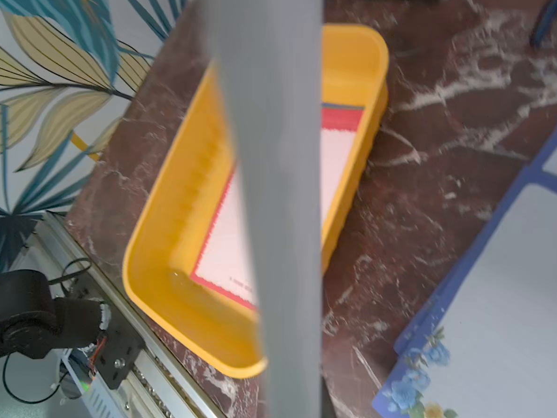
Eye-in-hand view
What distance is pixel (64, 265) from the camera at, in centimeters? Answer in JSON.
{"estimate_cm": 60.1}
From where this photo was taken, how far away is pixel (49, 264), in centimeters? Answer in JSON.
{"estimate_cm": 62.6}
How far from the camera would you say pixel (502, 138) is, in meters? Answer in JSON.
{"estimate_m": 0.292}
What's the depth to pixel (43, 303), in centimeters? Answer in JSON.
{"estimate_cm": 40.1}
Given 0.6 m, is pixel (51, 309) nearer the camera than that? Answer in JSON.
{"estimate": true}
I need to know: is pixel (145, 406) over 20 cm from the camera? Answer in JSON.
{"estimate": true}
